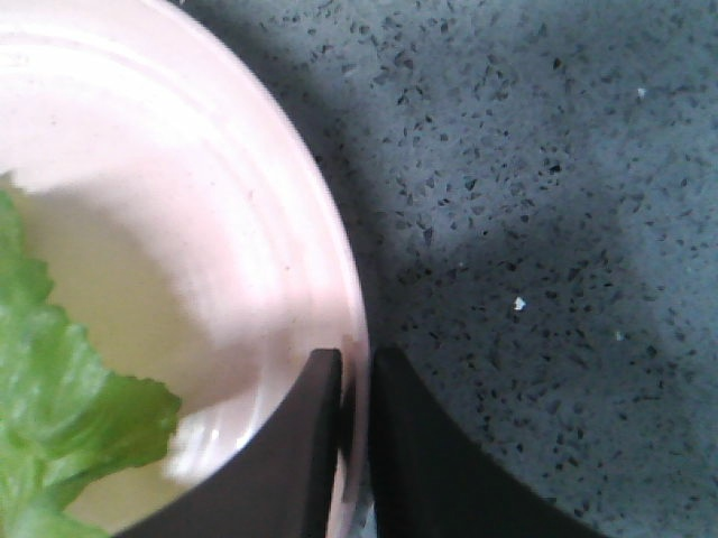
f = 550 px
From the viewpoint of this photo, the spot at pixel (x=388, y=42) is 14.3 centimetres away.
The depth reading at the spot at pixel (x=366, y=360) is 11.9 centimetres.
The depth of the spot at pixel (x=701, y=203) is 13.4 centimetres.
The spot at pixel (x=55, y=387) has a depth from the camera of 11.6 centimetres.
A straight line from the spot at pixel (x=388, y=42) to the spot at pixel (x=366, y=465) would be 10.4 centimetres long.
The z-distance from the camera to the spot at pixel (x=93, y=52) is 13.6 centimetres.
